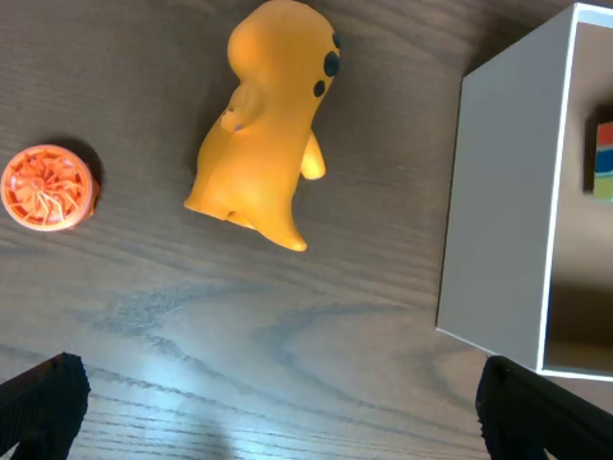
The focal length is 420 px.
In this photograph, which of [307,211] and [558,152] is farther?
[307,211]

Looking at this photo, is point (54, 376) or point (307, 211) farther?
point (307, 211)

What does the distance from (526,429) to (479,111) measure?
0.247 metres

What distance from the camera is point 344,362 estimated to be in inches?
11.63

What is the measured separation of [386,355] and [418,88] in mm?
195

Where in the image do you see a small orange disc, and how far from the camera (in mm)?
(50, 188), 235 mm

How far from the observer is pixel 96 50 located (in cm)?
26.5

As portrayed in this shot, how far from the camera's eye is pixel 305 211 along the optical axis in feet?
0.956

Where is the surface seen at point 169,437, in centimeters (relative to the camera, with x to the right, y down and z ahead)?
(-9.3, 14.0, 27.2)

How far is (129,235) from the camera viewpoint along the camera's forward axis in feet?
0.878

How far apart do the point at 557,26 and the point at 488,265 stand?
132 mm

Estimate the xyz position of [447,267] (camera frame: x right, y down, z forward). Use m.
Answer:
(0.101, 0.027, 0.306)

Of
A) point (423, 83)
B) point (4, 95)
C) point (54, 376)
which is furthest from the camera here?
point (423, 83)

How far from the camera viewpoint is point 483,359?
0.315 meters

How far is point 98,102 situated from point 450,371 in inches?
12.19

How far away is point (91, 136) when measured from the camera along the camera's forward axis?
0.263 meters

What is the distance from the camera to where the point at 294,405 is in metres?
0.288

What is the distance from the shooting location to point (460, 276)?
28.7cm
